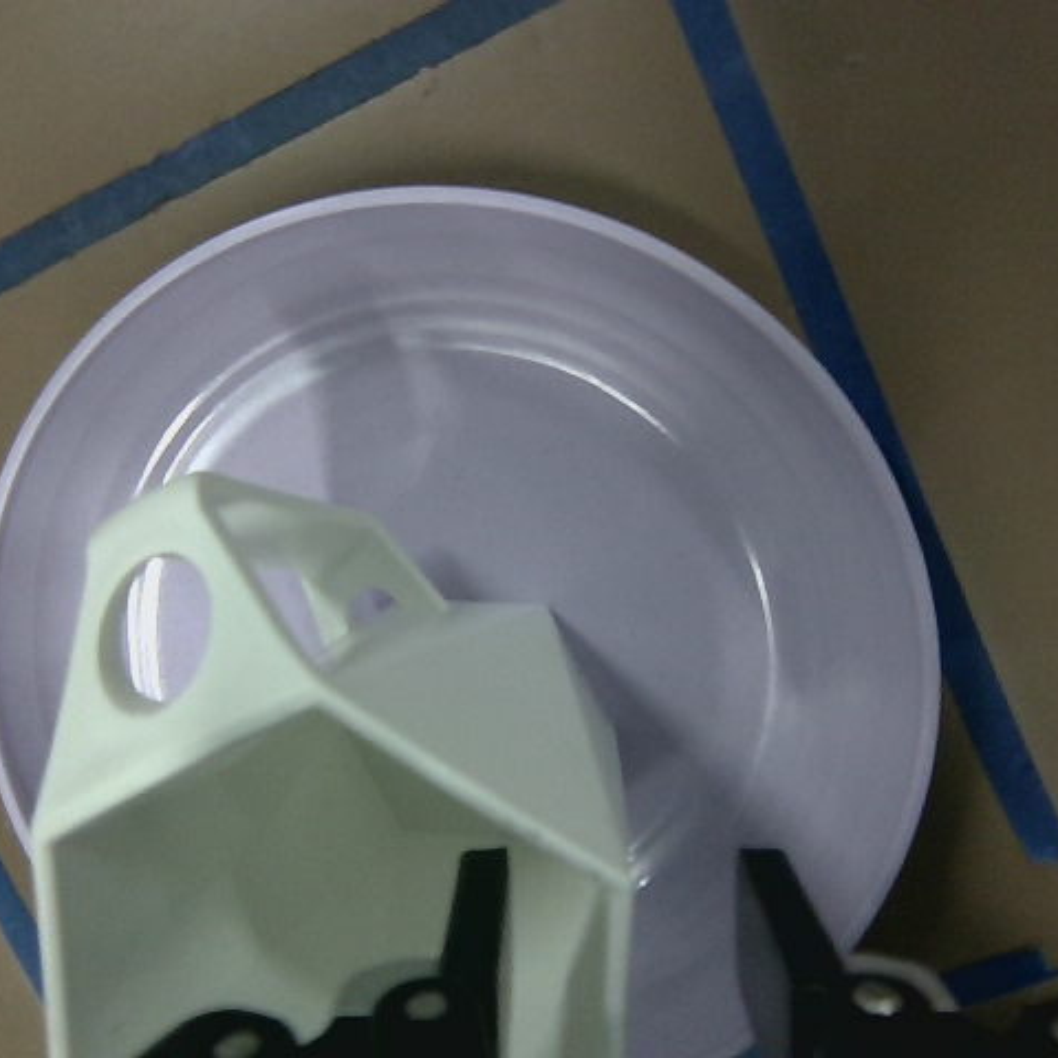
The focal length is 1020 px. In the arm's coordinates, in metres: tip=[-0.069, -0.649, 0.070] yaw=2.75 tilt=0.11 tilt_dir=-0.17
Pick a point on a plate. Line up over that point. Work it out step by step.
Plate: at (580, 428)
Spot straight below the gripper: (634, 899)
Gap right in the image: about -0.012 m
Gap up in the image: about 0.072 m
Image right, in the arm's axes = (cos(yaw), sin(yaw)) = (cos(2.75), sin(2.75)) = (-0.924, 0.382)
Image up, in the arm's axes = (-sin(yaw), cos(yaw)) = (-0.382, -0.924)
Move = gap right * image right + gap up * image up = -0.012 * (-0.924, 0.382) + 0.072 * (-0.382, -0.924) = (-0.016, -0.071) m
Goal = tip + move = (-0.069, -0.649) + (-0.016, -0.071) = (-0.085, -0.720) m
Distance to move = sqrt((-0.016)^2 + (-0.071)^2) = 0.073 m
Already lined up (within 0.02 m)? 0.073 >= 0.02, so no
